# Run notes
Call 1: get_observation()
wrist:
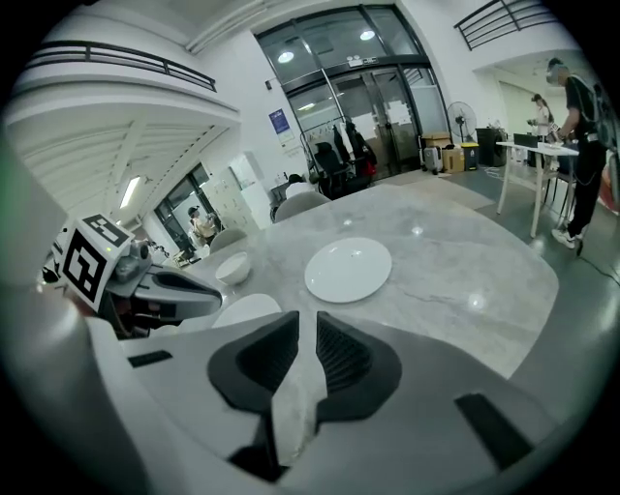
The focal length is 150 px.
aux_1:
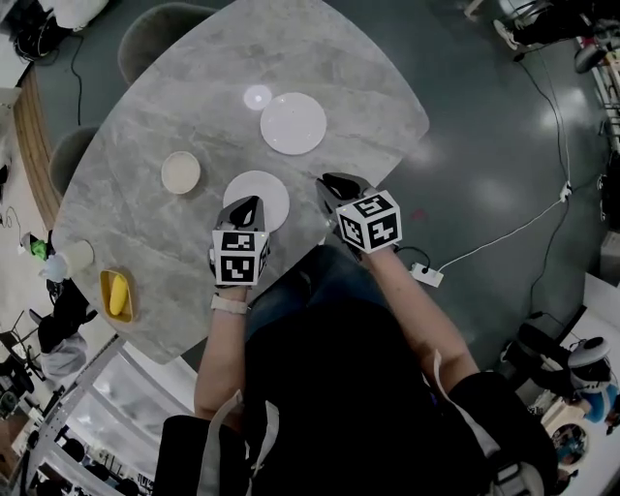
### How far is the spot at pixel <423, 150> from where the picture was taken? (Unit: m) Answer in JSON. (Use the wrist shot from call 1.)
{"answer_m": 2.25}

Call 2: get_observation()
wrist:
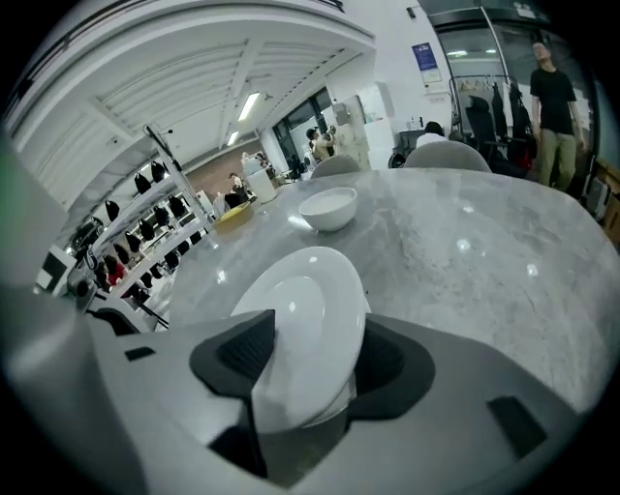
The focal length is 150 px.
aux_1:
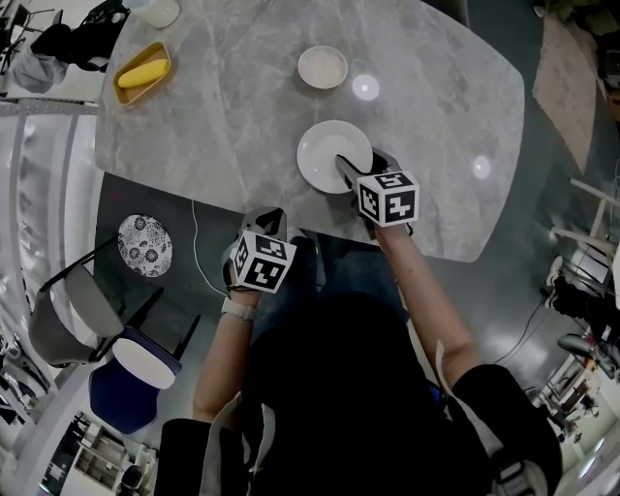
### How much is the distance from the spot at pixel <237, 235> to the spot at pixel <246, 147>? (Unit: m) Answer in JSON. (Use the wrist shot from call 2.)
{"answer_m": 5.77}

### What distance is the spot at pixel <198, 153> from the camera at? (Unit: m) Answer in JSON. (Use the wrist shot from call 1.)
{"answer_m": 2.73}

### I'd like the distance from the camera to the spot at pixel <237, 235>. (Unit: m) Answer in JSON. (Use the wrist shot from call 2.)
{"answer_m": 0.41}

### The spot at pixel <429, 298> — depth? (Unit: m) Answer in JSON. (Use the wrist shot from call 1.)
{"answer_m": 0.15}

